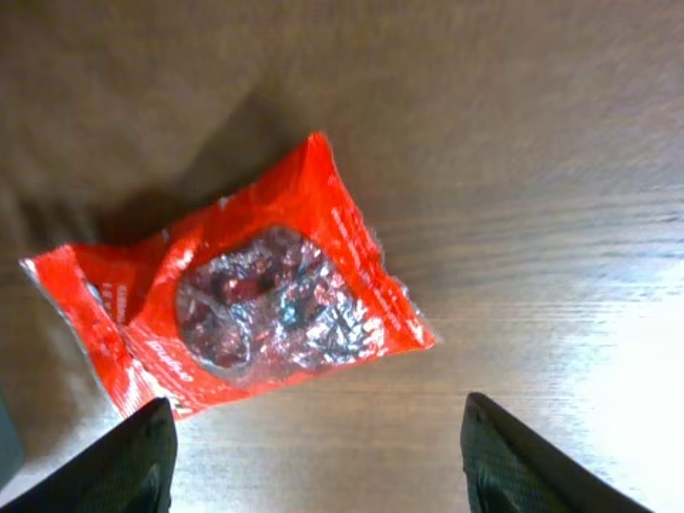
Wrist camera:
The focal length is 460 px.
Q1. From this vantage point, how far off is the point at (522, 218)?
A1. 20.6 centimeters

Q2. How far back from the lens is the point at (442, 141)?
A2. 19.7 centimeters

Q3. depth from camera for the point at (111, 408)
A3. 27.0 centimeters

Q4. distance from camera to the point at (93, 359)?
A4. 22.8 centimeters

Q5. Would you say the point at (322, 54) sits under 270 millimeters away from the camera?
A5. yes

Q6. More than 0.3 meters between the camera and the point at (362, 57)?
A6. no

